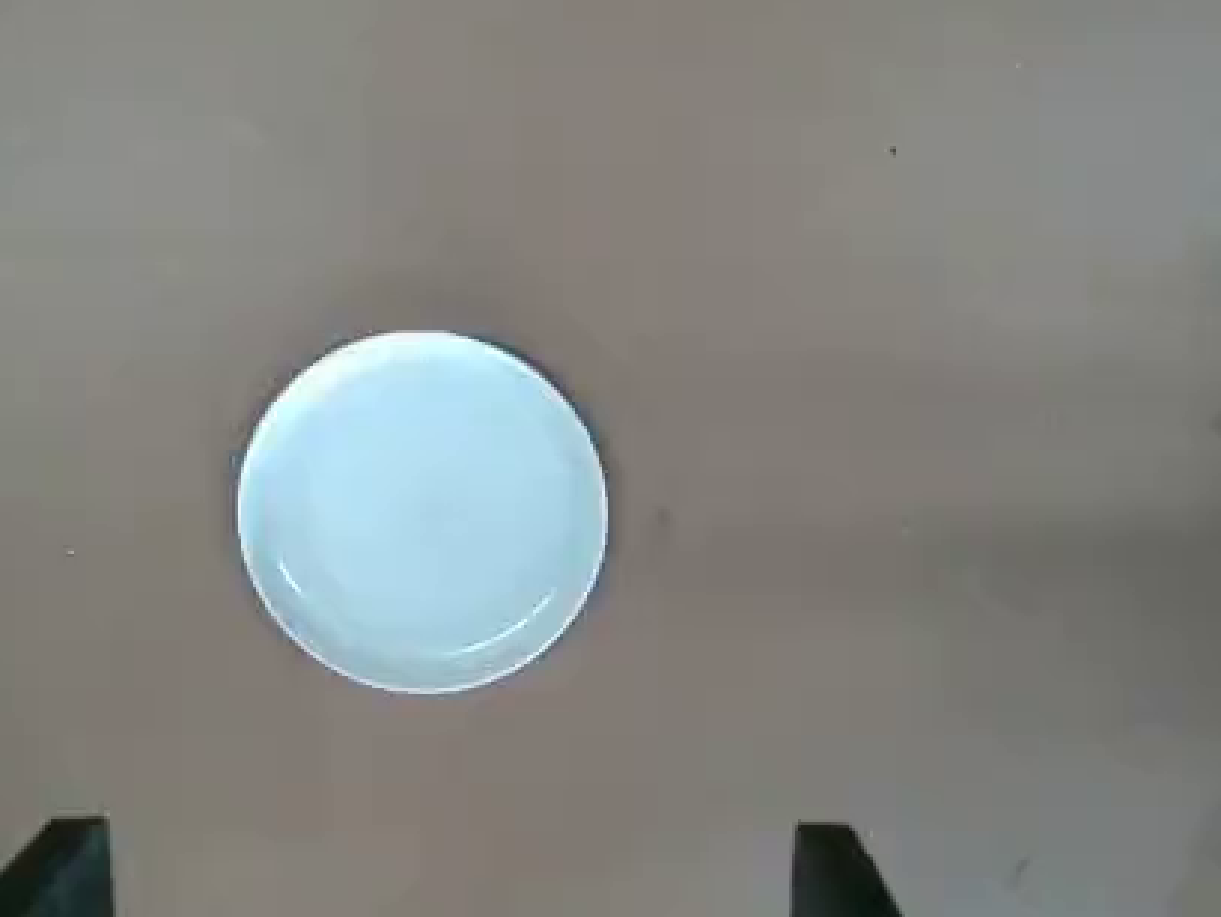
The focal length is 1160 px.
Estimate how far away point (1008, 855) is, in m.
0.633
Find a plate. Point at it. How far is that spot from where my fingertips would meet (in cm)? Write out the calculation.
Where the fingertips would meet: at (459, 841), depth ≈ 15.6 cm
Plate: at (418, 486), depth ≈ 58.4 cm
Ahead = object depth − fingertip depth = 58.4 − 15.6 = 42.8 cm
Right of the fingertips ≈ -4.3 cm
Down from the fingertips ≈ -4.0 cm
Distance = √(ahead² + right² + down²) = √(42.8² + (-4.3)² + (-4.0)²) = 43.2 cm
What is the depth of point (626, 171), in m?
0.569
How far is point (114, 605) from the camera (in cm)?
60.6
